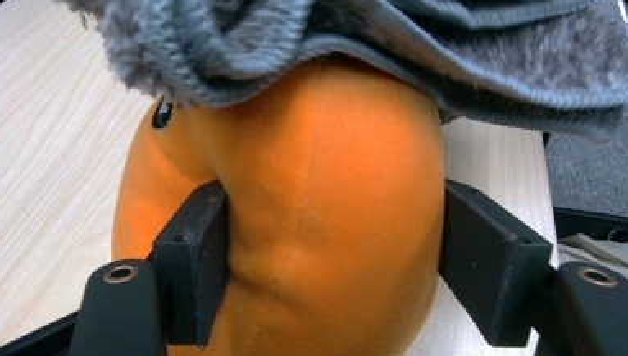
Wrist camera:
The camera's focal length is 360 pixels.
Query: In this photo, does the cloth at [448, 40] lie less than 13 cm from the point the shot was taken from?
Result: Yes
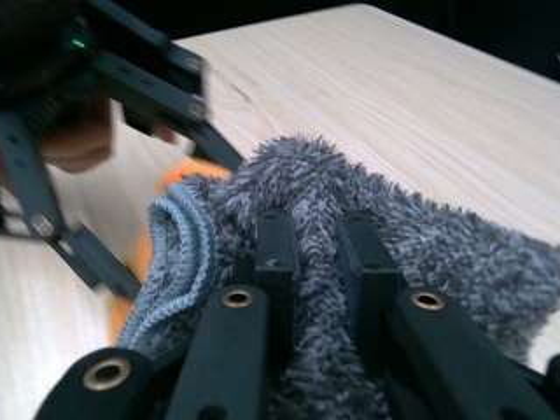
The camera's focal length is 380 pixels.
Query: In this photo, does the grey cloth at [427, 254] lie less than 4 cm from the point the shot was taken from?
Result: No
